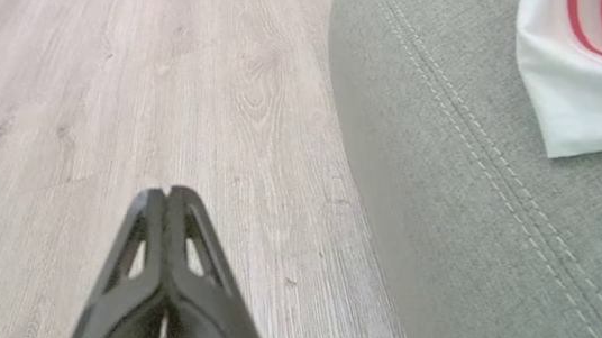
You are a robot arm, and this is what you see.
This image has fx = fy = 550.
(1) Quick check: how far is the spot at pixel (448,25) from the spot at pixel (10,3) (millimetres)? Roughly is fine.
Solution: around 1661 millimeters
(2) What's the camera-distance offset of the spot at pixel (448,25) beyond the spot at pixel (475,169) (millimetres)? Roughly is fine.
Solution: around 65 millimeters
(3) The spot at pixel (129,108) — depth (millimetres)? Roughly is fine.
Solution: around 1013 millimeters
